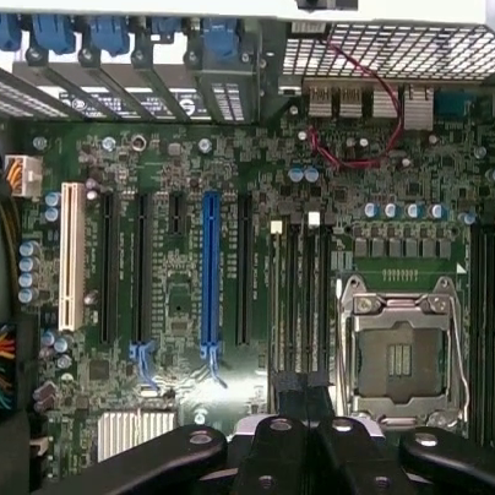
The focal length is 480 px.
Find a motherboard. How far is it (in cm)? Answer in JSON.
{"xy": [206, 265], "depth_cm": 29.1}
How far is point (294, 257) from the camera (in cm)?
29.8
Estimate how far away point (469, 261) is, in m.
0.303
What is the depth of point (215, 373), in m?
0.291
